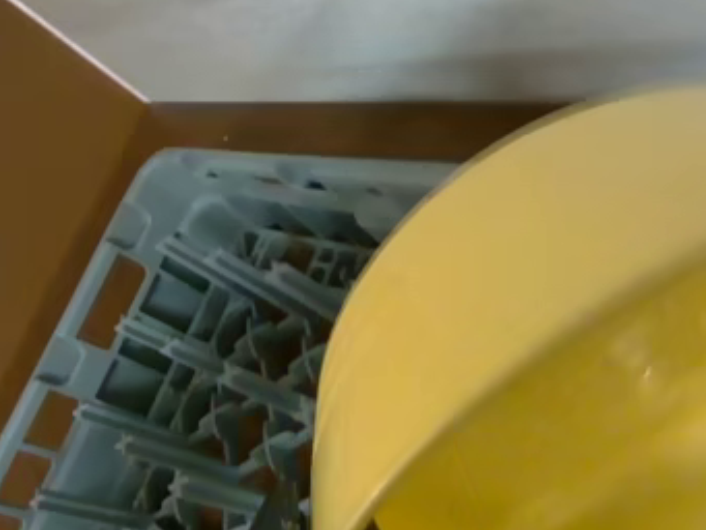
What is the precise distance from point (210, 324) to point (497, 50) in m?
0.239

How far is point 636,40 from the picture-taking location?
1.030ft

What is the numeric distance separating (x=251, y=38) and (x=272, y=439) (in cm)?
28.6

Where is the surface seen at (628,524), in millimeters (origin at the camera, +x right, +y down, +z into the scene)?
(57, 54, 140)

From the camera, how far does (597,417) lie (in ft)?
0.447

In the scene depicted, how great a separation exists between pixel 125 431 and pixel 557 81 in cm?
33.2

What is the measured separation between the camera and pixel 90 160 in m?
0.655

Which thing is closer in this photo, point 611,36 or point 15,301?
point 611,36

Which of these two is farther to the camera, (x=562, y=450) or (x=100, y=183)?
(x=100, y=183)

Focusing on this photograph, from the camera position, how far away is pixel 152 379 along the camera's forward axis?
444mm

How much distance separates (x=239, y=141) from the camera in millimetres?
573

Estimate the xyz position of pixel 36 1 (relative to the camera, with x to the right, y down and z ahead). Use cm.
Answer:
(-28.4, -23.6, 58.9)

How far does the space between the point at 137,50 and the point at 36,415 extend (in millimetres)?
343

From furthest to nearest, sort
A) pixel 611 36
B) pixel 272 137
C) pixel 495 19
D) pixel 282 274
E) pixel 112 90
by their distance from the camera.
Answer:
pixel 112 90, pixel 272 137, pixel 282 274, pixel 495 19, pixel 611 36

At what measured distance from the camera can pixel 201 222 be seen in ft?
1.516

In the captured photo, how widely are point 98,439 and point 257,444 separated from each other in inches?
4.88

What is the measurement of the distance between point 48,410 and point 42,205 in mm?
276

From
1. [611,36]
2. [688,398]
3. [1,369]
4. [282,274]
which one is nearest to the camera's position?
[688,398]

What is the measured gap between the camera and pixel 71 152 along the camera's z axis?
0.642 meters

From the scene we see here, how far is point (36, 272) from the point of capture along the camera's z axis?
2.060ft

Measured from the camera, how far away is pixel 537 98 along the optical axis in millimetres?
390

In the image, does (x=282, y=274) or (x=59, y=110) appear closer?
(x=282, y=274)

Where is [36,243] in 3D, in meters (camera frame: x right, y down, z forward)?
(-0.302, -0.021, 0.626)
